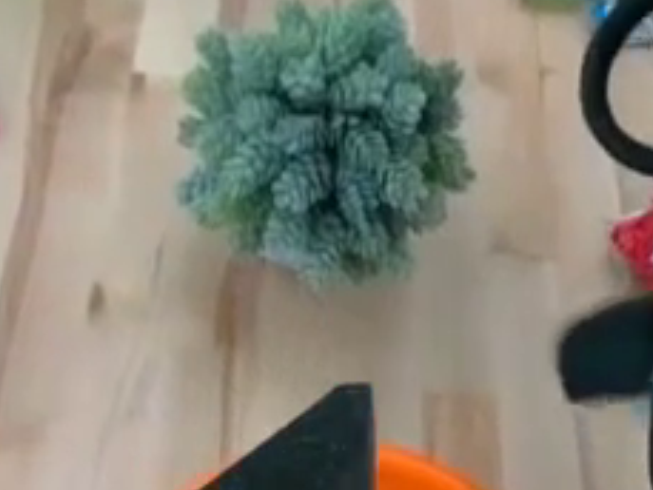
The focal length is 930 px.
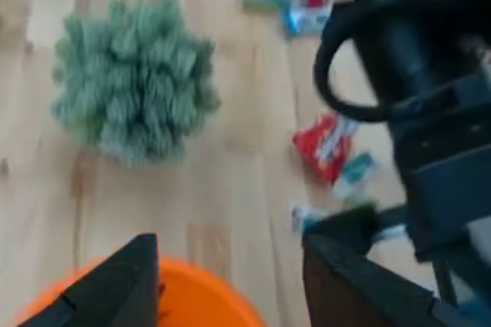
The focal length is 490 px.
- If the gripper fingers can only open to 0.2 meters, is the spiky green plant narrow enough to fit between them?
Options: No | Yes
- Yes
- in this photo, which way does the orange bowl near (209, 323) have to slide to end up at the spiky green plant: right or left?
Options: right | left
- left
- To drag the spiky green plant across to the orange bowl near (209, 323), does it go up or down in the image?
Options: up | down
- down
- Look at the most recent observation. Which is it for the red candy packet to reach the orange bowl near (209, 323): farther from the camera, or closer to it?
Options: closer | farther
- closer
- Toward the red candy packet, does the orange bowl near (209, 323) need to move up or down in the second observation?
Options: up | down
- up
